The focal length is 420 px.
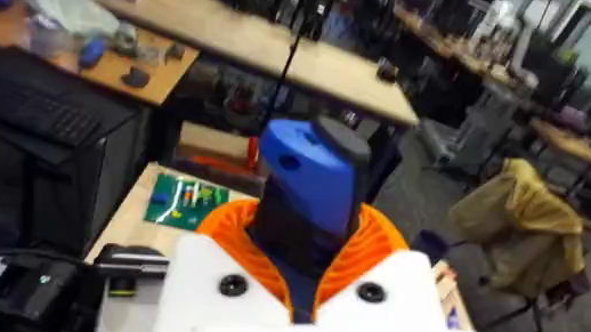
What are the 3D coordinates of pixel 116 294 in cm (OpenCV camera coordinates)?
(-14.3, 10.3, 33.0)

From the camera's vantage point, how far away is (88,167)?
150.8 cm

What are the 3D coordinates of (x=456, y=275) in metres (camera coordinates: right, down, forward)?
(0.978, 0.665, 2.530)

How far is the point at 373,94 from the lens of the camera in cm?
244.1

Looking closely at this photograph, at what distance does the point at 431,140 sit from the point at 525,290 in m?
2.331

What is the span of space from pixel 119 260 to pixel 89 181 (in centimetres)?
136.2

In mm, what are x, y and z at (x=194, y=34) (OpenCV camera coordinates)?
(-506, -657, 2093)

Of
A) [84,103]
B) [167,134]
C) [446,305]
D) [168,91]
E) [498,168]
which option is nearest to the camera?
[446,305]

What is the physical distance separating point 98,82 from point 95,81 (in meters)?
0.011

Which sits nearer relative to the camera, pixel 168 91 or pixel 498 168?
pixel 168 91

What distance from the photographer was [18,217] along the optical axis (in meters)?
1.730

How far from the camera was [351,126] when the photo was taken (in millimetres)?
2930

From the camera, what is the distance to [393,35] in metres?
5.228

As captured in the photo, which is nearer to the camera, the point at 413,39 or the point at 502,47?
the point at 502,47

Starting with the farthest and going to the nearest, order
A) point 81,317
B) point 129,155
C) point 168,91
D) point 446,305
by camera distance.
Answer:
1. point 129,155
2. point 168,91
3. point 446,305
4. point 81,317

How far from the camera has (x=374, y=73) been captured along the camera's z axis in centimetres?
285.8

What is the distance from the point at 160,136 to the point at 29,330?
1.879 m

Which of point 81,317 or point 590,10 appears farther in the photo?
point 590,10

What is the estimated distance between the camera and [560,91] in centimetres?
382.0

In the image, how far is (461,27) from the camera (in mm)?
5074

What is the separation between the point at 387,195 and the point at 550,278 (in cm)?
135.7

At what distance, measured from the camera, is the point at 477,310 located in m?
2.310

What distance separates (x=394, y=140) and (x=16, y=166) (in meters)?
1.955
